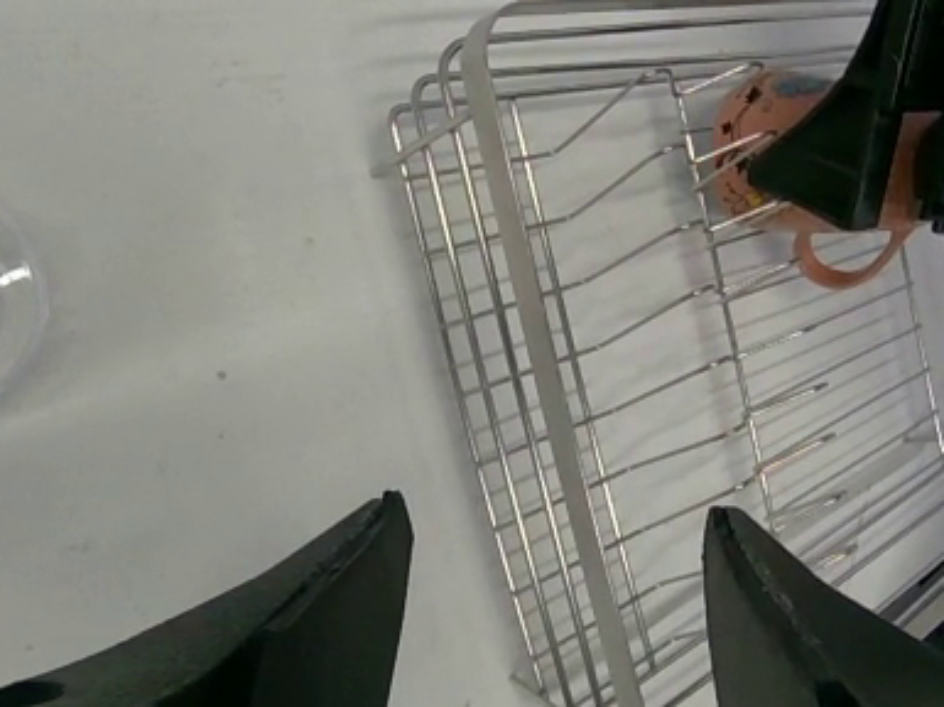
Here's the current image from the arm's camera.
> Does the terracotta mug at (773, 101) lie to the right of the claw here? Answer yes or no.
Yes
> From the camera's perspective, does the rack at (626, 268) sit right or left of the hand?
Right
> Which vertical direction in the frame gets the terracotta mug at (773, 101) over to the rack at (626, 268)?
Down
